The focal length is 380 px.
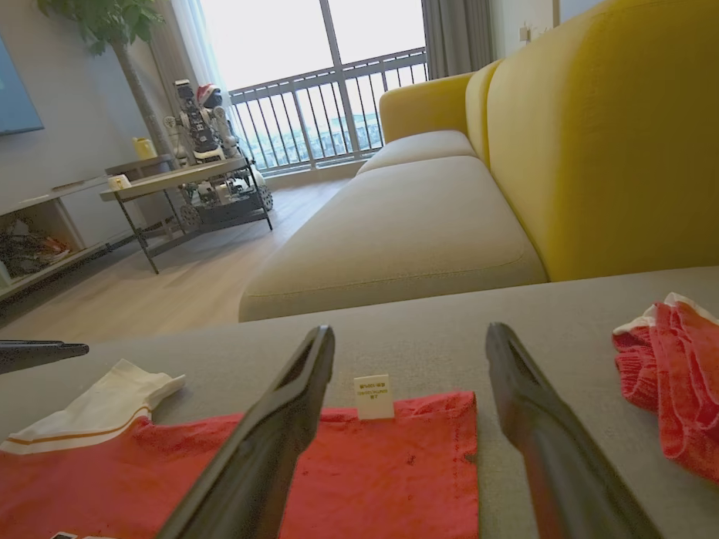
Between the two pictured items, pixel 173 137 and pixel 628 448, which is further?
pixel 173 137

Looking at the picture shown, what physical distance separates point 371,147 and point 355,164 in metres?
0.266

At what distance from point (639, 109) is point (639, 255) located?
19.5cm

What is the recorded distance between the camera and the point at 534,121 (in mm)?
681

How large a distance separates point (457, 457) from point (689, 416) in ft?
0.440

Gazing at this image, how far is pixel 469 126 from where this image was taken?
228.1 cm

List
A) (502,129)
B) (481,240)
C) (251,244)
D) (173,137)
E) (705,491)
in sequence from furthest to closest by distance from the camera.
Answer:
(173,137) > (251,244) > (502,129) > (481,240) > (705,491)

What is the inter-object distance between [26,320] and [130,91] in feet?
7.392

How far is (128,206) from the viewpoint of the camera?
286.6cm

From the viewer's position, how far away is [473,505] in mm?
195

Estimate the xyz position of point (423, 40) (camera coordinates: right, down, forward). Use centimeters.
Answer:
(58.8, -206.4, 354.7)

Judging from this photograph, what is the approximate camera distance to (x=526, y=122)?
0.737 metres

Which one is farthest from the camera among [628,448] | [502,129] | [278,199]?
[278,199]

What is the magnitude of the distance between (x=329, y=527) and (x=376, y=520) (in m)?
0.028

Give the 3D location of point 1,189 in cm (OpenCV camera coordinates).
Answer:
(-205.1, -45.8, 238.9)

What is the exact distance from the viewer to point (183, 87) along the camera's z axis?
9.388ft

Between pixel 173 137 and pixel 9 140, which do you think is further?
pixel 173 137

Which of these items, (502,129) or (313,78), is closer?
(502,129)

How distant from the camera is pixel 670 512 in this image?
16.6 cm

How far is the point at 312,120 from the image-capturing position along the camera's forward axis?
4.130m

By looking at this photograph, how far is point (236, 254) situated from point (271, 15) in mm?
2809

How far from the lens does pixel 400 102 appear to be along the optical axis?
2.822 meters

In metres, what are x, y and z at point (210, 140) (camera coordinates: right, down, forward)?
(-1.074, -0.929, 2.984)
